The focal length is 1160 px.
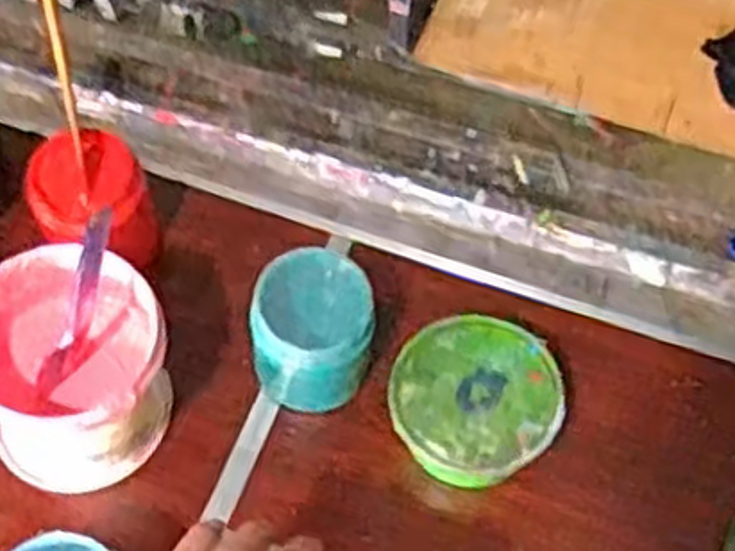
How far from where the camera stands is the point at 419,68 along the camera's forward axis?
5.425ft

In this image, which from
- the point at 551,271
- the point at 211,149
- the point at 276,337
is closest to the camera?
the point at 276,337

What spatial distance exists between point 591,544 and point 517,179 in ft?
2.84

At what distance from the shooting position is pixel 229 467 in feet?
2.70

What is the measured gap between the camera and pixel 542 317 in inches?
36.52

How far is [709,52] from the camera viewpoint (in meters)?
1.67

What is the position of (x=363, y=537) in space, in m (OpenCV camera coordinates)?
(-0.003, 0.180, 0.793)

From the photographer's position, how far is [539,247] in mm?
1624

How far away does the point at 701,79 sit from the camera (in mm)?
1640

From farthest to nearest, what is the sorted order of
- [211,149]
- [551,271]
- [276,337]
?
[211,149] > [551,271] > [276,337]

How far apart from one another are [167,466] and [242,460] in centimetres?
5.6

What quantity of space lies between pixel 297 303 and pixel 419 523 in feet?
0.57

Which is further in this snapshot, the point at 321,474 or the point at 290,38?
the point at 290,38

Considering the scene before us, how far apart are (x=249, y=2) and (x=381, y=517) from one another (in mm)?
1163

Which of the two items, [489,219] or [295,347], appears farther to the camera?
[489,219]

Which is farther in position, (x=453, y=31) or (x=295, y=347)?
(x=453, y=31)

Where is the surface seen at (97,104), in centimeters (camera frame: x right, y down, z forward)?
(-39.7, -25.1, 169.1)

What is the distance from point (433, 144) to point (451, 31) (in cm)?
21.0

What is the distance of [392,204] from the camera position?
1.67 metres

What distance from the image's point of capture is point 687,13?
1.67 m

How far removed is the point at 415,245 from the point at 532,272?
0.565 ft

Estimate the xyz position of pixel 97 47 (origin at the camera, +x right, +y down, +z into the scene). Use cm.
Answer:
(-39.6, -33.4, 168.8)

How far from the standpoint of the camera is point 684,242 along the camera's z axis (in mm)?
1558
